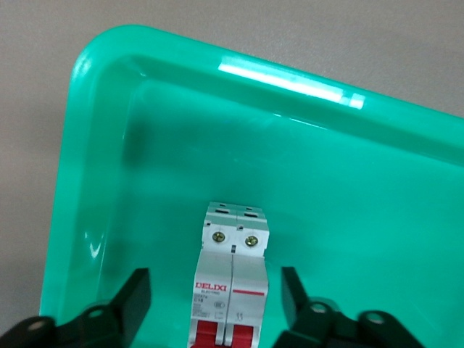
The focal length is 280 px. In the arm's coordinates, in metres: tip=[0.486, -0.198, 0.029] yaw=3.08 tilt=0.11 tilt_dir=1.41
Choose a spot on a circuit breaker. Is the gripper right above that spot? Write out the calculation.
Circuit breaker: pixel (232, 283)
Spot straight below the gripper: (215, 277)
Error right in the image ≈ 0.010 m
Error up in the image ≈ 0.014 m (measured in the arm's xy plane; from this camera angle, the point appears below the landing spot)
Image right, in the arm's axes = (cos(yaw), sin(yaw)) = (cos(3.08), sin(3.08)) = (-0.998, 0.062)
Image up, in the arm's axes = (-sin(yaw), cos(yaw)) = (-0.062, -0.998)
Move = error right * image right + error up * image up = 0.010 * (-0.998, 0.062) + 0.014 * (-0.062, -0.998) = (-0.011, -0.013) m
Target = tip + move = (0.486, -0.198) + (-0.011, -0.013) = (0.475, -0.211) m
Distance to move = sqrt((-0.011)^2 + (-0.013)^2) = 0.017 m
Lined up (within 0.02 m)? 0.017 < 0.02, so yes
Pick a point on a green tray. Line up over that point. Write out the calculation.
Green tray: pixel (95, 145)
Spot straight below the gripper: (215, 277)
Error right in the image ≈ -0.067 m
Error up in the image ≈ 0.076 m
Image right, in the arm's axes = (cos(yaw), sin(yaw)) = (cos(3.08), sin(3.08)) = (-0.998, 0.062)
Image up, in the arm's axes = (-sin(yaw), cos(yaw)) = (-0.062, -0.998)
Move = error right * image right + error up * image up = -0.067 * (-0.998, 0.062) + 0.076 * (-0.062, -0.998) = (0.062, -0.080) m
Target = tip + move = (0.486, -0.198) + (0.062, -0.080) = (0.548, -0.278) m
Distance to move = sqrt(0.062^2 + (-0.080)^2) = 0.101 m
Already lined up (within 0.02 m)? 0.101 >= 0.02, so no
